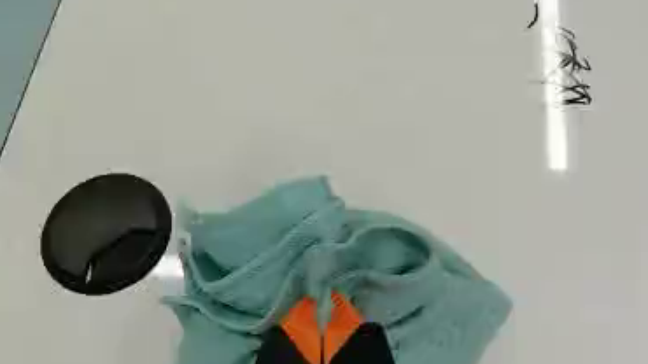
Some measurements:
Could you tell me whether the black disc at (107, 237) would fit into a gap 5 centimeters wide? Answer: no
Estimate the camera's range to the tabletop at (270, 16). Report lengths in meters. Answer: 0.35 meters
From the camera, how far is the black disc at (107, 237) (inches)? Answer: 11 inches
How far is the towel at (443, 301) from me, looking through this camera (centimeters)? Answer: 21 centimeters
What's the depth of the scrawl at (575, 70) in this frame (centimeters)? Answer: 33 centimeters
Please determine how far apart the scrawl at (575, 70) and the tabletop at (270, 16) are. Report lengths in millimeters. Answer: 251 millimeters
